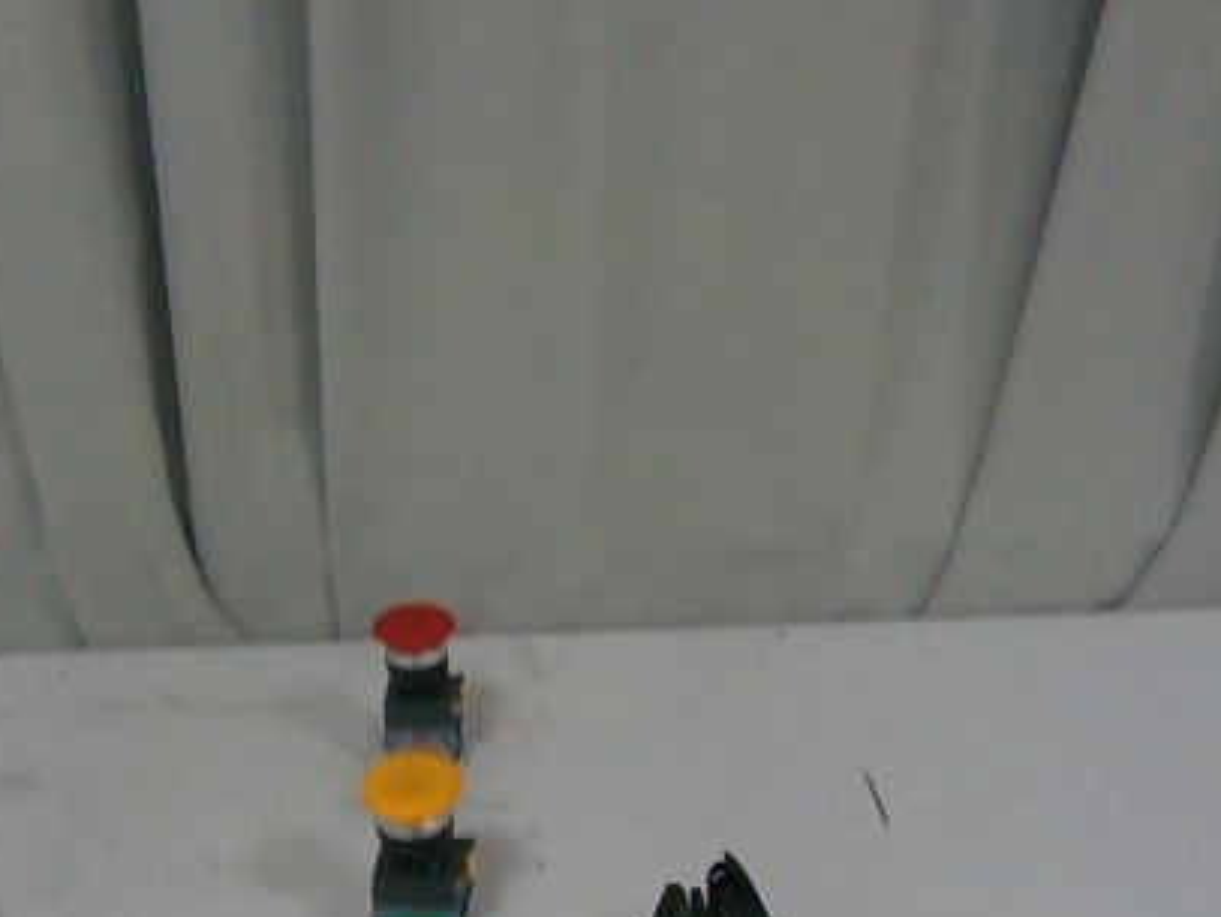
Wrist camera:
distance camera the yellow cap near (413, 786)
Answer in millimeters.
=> About 435 millimeters.
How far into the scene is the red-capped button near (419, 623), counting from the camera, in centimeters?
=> About 54.1 centimeters.
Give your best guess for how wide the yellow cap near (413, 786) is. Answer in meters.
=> About 0.036 meters.
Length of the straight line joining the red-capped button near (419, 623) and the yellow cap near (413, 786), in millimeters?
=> About 123 millimeters.
